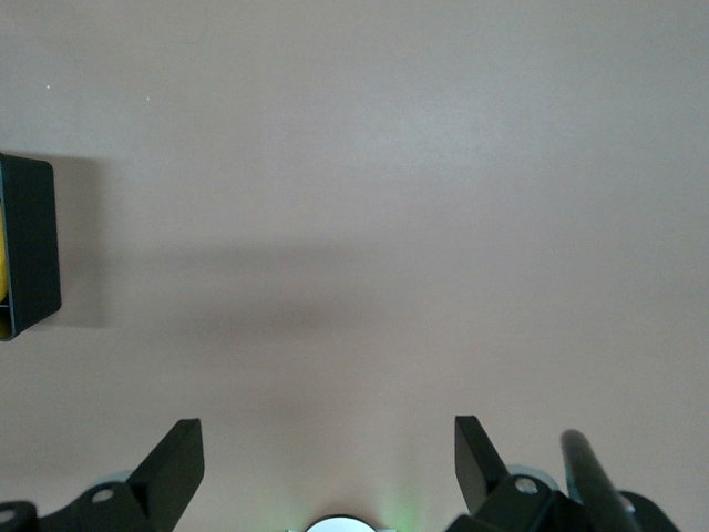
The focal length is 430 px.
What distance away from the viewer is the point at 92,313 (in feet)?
2.147

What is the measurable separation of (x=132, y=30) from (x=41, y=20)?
0.122m

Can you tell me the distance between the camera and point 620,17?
556mm

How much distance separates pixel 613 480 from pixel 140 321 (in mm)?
795

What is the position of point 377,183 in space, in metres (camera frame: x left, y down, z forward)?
(-0.028, -0.119, 0.606)

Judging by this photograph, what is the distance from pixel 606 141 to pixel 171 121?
23.82 inches

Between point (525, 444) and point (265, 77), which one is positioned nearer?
point (265, 77)

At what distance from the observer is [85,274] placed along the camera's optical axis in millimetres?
642

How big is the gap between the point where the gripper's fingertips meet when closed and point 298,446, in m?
0.582

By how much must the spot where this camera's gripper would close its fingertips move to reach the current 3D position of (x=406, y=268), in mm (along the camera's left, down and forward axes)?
(-82, -58, 465)

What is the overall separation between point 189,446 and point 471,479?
3.53 inches

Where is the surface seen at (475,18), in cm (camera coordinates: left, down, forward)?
(-15.6, -32.9, 56.1)

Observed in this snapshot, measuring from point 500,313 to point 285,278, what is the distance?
32.4cm

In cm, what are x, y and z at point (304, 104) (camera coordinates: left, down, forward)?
(7.3, -22.4, 58.7)

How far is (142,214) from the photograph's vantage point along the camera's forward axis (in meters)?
0.623

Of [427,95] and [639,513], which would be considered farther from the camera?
[427,95]

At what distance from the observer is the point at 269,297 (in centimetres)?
64.3

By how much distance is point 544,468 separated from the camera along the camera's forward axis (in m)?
0.689

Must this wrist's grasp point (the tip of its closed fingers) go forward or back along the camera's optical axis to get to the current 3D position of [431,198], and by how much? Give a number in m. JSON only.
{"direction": "forward", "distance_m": 0.445}

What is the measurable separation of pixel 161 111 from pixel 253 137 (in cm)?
13.3

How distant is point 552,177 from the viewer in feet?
1.963

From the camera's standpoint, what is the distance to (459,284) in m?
0.632

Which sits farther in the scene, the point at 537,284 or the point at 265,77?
the point at 537,284

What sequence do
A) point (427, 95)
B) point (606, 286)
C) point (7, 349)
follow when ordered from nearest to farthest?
point (427, 95)
point (606, 286)
point (7, 349)

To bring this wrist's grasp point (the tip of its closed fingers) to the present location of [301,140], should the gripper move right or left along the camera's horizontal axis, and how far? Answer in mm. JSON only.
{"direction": "left", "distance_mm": 66}

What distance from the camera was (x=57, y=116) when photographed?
0.598 meters

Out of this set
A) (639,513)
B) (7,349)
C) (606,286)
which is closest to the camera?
(639,513)
